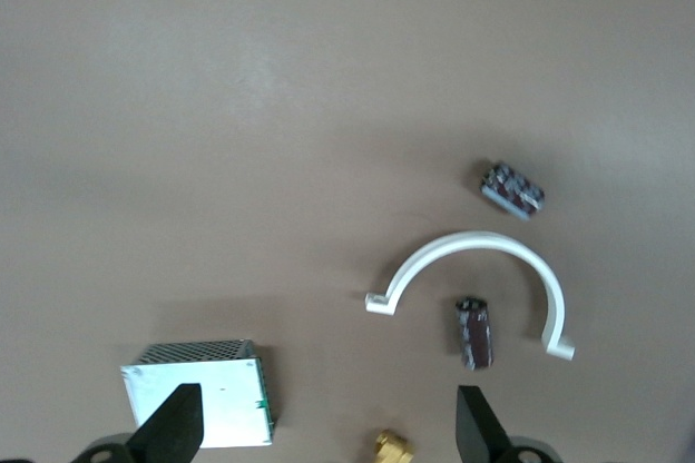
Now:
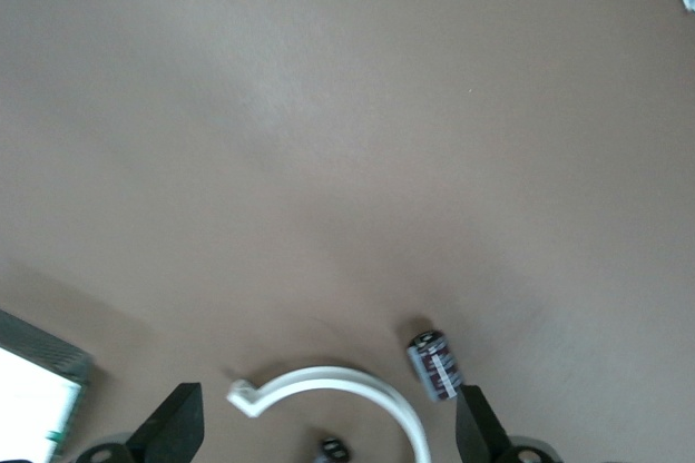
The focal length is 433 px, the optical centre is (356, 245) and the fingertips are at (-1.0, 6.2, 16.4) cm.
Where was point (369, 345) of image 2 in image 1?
[450, 209]
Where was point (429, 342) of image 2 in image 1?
[495, 175]
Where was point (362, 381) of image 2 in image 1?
[459, 238]
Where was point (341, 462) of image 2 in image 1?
[481, 311]
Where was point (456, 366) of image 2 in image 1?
[528, 181]
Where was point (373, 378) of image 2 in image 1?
[468, 232]
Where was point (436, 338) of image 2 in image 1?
[499, 169]
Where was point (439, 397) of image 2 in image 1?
[530, 214]
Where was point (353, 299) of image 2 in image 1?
[416, 181]
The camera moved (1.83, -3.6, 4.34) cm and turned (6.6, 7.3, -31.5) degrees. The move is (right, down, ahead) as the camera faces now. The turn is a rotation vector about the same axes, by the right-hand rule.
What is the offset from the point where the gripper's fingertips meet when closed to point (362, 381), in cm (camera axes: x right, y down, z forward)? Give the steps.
Match in image 1: (459, 238)
Lens distortion: small
Corrected for the turn = (459, 238) rotated by (-6.6, -7.3, 31.5) degrees = (381, 325)
Disparity in y = 325 - 381 = -56 px
Pixels from centre = 325 - 245 = 80 px
Depth = (focal length * move down - pixels from centre * move ahead) / disparity = (433 * (-3.6) - 80 * 4.34) / (-56) = (-1558.8 - 347.2) / (-56) = -1906 / (-56) = 34.0 cm
Right of the camera = (x - centre x) * depth / focal length = (362 - 356) * 34.0 / 433 = 0.5 cm
Down from the camera = (y - centre y) * depth / focal length = (381 - 245) * 34.0 / 433 = 10.7 cm
Offset = (right, down, depth) - fingertips = (0.5, 10.7, 34.0) - (-1.0, 6.2, 16.4) = (1.5, 4.5, 17.6) cm
Would closing now pinch that exact spot? no
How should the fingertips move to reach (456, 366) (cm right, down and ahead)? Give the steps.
Match in image 1: (528, 181)
Lens distortion: small
Corrected for the turn = (528, 181) rotated by (-6.6, -7.3, 31.5) degrees = (464, 311)
Disparity in y = 311 - 366 = -55 px
Pixels from centre = 311 - 245 = 66 px
Depth = (focal length * move down - pixels from centre * move ahead) / disparity = (433 * (-3.6) - 66 * 4.34) / (-55) = (-1558.8 - 286.44) / (-55) = -1845.24 / (-55) = 33.5 cm
Right of the camera = (x - centre x) * depth / focal length = (456 - 356) * 33.5 / 433 = 7.7 cm
Down from the camera = (y - centre y) * depth / focal length = (366 - 245) * 33.5 / 433 = 9.4 cm
Offset = (right, down, depth) - fingertips = (7.7, 9.4, 33.5) - (-1.0, 6.2, 16.4) = (8.7, 3.2, 17.1) cm
Would closing now pinch that exact spot? no
